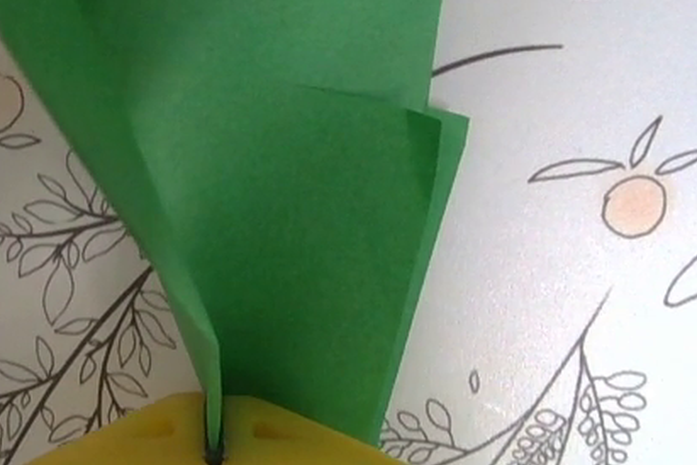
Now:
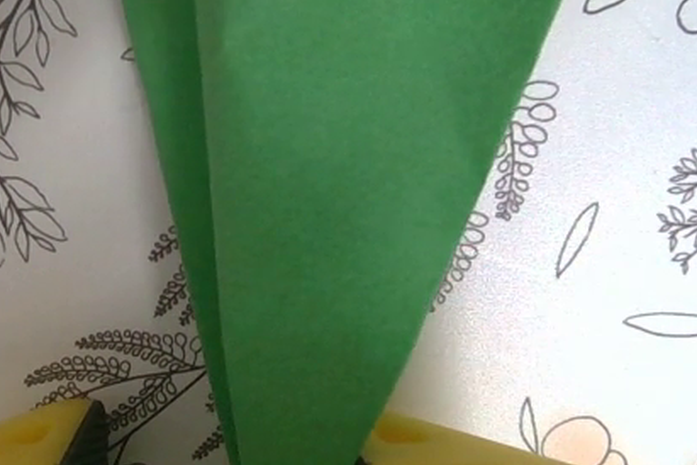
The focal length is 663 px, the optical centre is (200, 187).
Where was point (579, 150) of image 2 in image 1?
[673, 436]
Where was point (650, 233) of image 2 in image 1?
out of view
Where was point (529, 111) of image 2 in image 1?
[618, 400]
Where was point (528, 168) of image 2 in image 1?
[622, 455]
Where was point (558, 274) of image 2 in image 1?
out of view
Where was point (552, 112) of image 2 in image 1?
[641, 401]
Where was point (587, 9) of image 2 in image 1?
[668, 301]
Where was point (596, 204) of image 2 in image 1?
out of view
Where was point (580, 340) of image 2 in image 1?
out of view
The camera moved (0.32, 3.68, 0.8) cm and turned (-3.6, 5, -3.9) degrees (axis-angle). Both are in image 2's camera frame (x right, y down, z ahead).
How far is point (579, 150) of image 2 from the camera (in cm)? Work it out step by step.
Same point in image 1: (673, 436)
Lens distortion: too large to triangulate
Depth ≈ 8.8 cm
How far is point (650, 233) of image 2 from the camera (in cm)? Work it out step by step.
Same point in image 1: out of view, so can't triangulate
Depth ≈ 8.9 cm
